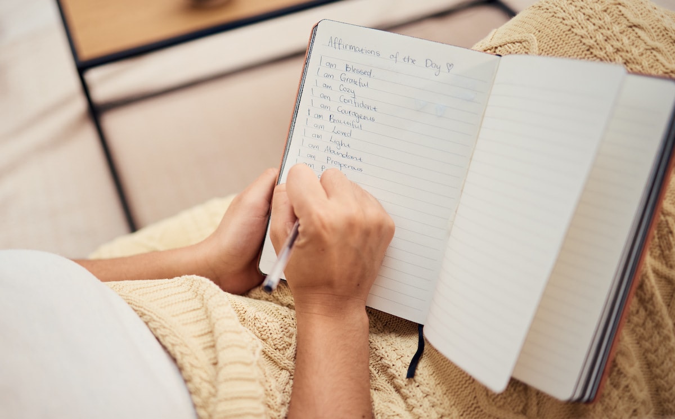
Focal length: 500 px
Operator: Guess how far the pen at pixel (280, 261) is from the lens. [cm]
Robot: 32.6 cm
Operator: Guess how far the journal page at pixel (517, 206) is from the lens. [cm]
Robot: 31.0 cm
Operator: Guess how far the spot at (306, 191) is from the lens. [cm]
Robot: 35.0 cm
